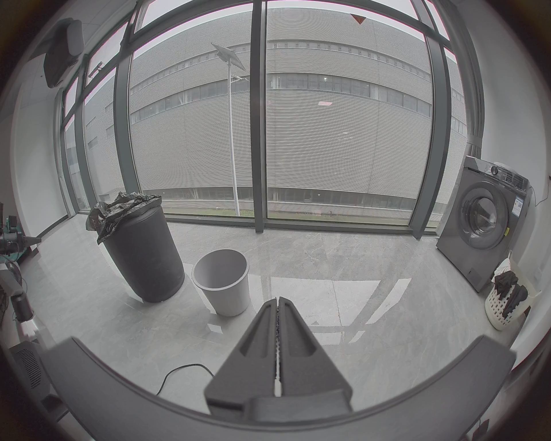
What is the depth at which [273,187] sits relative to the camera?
3.774ft

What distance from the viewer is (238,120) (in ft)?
3.05

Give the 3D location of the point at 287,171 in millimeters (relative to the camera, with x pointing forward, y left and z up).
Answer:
(1072, -93, 372)

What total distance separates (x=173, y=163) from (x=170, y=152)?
11.0 centimetres

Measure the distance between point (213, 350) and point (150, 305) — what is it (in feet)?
1.41

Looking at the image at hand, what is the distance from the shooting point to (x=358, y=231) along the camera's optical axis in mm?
1168

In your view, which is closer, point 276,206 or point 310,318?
point 310,318

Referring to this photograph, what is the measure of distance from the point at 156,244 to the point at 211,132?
0.91 metres

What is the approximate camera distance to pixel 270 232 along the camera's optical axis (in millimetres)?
1192

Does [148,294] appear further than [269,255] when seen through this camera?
No

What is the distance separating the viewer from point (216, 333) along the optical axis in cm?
49.9

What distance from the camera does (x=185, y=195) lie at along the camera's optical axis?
127.9 cm

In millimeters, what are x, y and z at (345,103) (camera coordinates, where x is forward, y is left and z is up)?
(780, -470, 794)

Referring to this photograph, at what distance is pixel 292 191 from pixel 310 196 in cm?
14.9

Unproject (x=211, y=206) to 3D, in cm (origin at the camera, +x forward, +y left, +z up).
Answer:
(131.2, 59.4, 13.4)

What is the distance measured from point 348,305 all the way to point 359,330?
132 millimetres

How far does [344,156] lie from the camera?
0.96 m

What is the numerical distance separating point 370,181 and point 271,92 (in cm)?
97.6

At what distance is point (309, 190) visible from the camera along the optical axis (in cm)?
112.8

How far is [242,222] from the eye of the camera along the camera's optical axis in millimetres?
1264

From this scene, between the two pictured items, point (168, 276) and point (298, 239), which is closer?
point (168, 276)
